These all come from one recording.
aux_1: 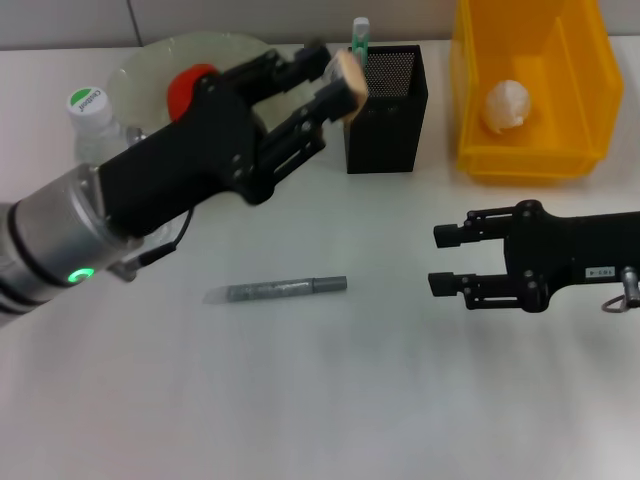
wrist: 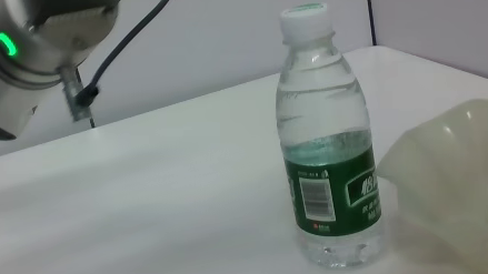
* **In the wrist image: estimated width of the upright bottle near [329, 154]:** 5.8 centimeters.
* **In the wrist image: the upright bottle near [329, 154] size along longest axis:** 17.7 centimeters.
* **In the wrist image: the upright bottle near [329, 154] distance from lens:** 42.8 centimeters.
